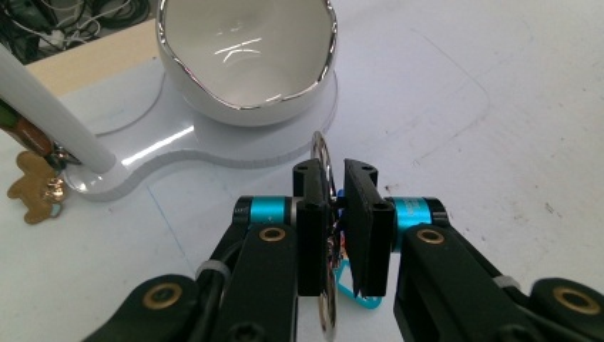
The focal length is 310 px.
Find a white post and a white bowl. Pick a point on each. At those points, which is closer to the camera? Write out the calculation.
White post: at (23, 93), depth ≈ 16.8 cm
White bowl: at (248, 49), depth ≈ 28.3 cm
Compare the depths: 16.8 < 28.3
Closer to the camera: white post
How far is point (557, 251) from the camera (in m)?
0.26
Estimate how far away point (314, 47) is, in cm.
25.5
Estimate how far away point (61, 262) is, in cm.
22.9
